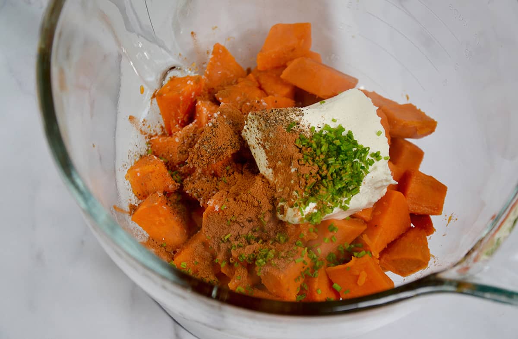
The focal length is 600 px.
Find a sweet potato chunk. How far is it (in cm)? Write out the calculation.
Pixel: (317, 78)
Edges: (284, 70), (354, 87)
Span in pixels = √((354 − 284)² + (87 − 70)²) = 72 px
Physical span ≈ 3.4 cm
Distance = focal length × physical span / span in pixels = 600 × 3.4 / 72 = 28.3 cm
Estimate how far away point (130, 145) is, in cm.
27.1
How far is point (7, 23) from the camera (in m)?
0.310
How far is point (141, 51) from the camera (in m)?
0.283
